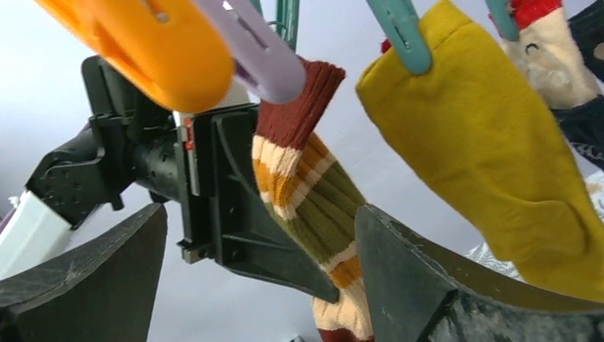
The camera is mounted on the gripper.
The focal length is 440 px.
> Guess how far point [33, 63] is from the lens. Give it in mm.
666mm
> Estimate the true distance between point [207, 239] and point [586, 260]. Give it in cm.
20.5cm
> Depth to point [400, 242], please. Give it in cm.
10.7cm
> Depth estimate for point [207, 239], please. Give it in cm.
27.5cm
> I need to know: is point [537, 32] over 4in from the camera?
yep
